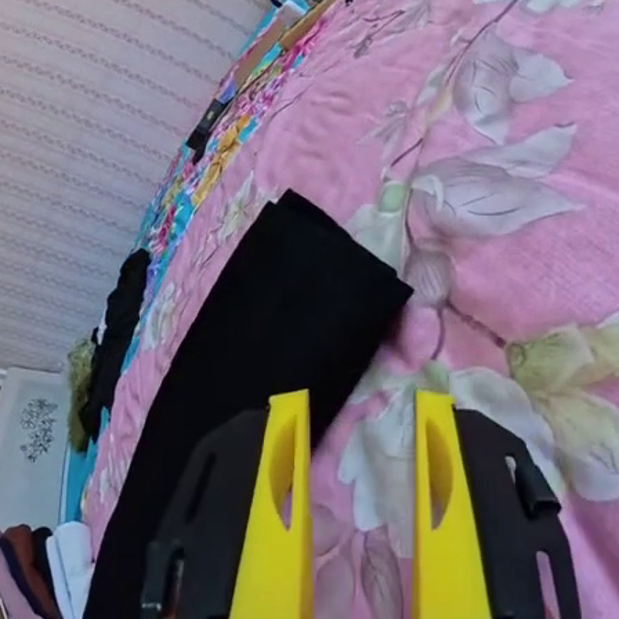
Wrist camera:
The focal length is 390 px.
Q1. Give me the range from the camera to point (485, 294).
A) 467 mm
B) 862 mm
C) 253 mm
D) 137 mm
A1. D

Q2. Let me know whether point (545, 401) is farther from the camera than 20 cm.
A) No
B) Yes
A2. A

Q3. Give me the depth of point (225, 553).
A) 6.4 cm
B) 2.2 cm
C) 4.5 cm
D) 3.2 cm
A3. A

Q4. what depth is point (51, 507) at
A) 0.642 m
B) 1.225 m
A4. B

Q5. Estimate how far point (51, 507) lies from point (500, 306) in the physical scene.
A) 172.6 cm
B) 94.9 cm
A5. A

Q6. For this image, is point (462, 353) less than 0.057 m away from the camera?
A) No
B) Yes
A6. A

